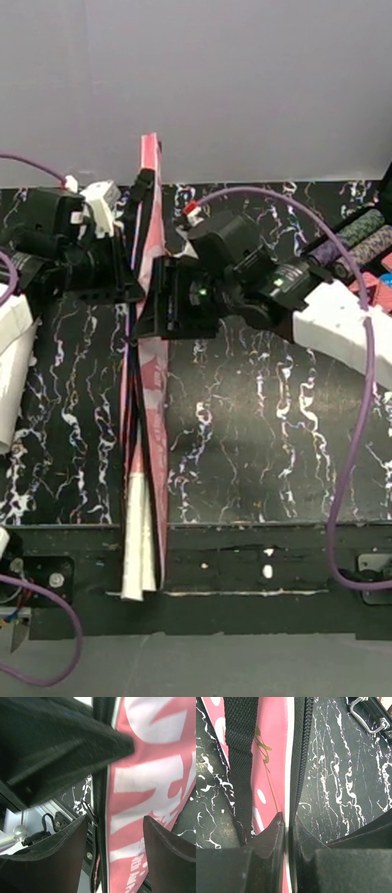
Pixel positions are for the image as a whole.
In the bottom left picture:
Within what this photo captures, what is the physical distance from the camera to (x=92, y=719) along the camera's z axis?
0.101 metres

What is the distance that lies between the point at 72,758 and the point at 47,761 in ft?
0.054

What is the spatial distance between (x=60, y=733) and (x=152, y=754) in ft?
0.233

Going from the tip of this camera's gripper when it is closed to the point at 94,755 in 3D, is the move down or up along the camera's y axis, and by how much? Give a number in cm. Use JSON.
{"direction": "up", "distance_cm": 4.7}

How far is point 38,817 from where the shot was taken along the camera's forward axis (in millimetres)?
675

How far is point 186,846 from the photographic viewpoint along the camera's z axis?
7.9 centimetres

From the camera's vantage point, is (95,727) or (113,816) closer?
(95,727)

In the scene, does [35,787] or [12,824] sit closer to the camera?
[35,787]

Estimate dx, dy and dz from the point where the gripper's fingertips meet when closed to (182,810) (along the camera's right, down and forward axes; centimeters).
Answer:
(13.5, 0.6, 15.0)

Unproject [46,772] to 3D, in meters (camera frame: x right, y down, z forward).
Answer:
(-0.031, -0.014, 0.114)

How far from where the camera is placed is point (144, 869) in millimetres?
275

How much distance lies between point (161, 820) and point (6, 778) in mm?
166

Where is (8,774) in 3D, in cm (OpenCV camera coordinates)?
(-4.7, -1.1, 9.8)

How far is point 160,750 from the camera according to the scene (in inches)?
5.31

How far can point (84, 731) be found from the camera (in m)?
0.100

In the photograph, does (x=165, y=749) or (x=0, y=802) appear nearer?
(x=0, y=802)

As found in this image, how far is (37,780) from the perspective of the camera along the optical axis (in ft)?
0.377

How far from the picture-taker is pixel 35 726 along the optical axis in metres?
0.092

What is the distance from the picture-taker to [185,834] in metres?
0.302

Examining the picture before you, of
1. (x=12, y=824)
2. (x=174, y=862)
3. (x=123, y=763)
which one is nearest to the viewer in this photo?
(x=174, y=862)

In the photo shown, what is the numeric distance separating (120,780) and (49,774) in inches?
2.03

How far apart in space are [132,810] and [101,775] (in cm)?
5.6

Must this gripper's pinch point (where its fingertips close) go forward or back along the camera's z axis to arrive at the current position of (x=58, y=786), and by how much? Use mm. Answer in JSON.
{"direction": "back", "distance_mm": 33}

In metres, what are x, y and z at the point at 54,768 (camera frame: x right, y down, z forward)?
(-0.026, -0.016, 0.113)

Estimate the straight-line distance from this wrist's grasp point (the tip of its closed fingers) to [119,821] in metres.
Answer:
0.023

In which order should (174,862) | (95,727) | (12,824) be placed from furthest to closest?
(12,824)
(95,727)
(174,862)

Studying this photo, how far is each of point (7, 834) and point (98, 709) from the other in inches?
29.82
